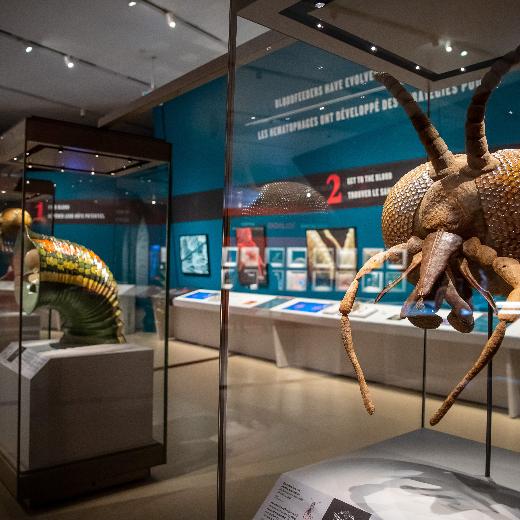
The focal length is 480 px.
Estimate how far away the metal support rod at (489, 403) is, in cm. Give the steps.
Endpoints: (491, 309), (488, 477)
Physical span ≈ 37.8 cm
Apparent span = √((491 - 488)² + (477 - 309)²) = 168 px
Depth = focal length · physical span / apparent span = 480 · 37.8 / 168 = 108.0 cm
